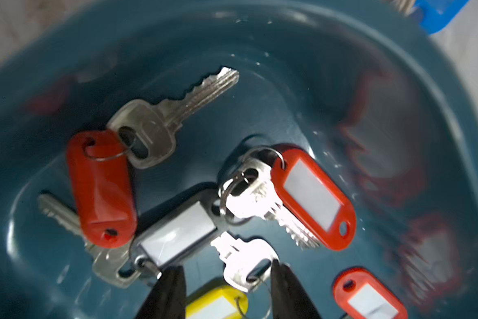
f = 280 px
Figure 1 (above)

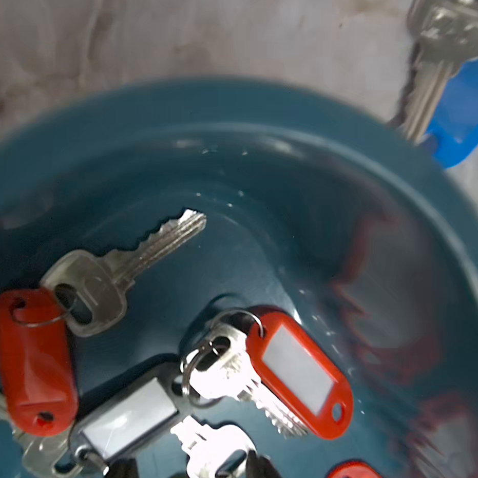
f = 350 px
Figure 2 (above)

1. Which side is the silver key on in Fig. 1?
left
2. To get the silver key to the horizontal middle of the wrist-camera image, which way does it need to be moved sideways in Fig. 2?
right
